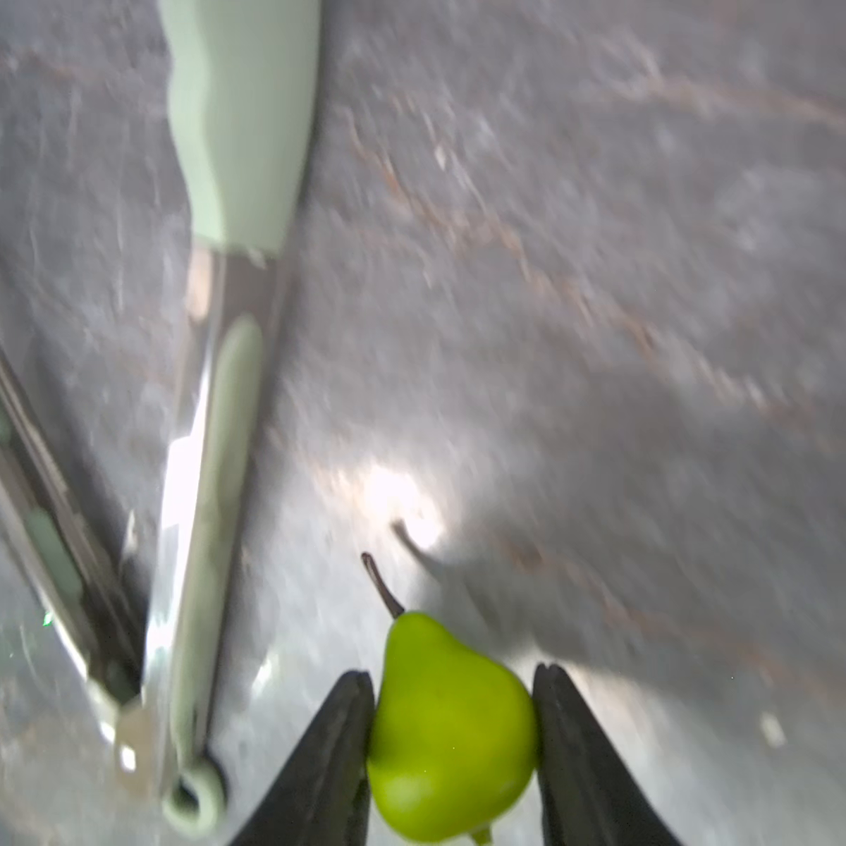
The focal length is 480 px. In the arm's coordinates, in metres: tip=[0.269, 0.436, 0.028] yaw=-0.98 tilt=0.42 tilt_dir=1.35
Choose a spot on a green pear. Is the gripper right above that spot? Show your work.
Green pear: pixel (448, 732)
Spot straight below the gripper: (456, 692)
Error right in the image ≈ 0.004 m
Error up in the image ≈ 0.007 m (measured in the arm's xy plane; from this camera angle, the point appears below the landing spot)
Image right, in the arm's axes = (cos(yaw), sin(yaw)) = (cos(-0.98), sin(-0.98)) = (0.557, -0.830)
Image up, in the arm's axes = (-sin(yaw), cos(yaw)) = (0.830, 0.557)
Move = error right × image right + error up × image up = 0.004 × (0.557, -0.830) + 0.007 × (0.830, 0.557) = (0.008, 0.001) m
Goal = tip + move = (0.269, 0.436) + (0.008, 0.001) = (0.277, 0.437) m
Length of the move = √(0.008² + 0.001²) = 0.008 m
Lined up (within 0.02 m)? 0.008 < 0.02, so yes
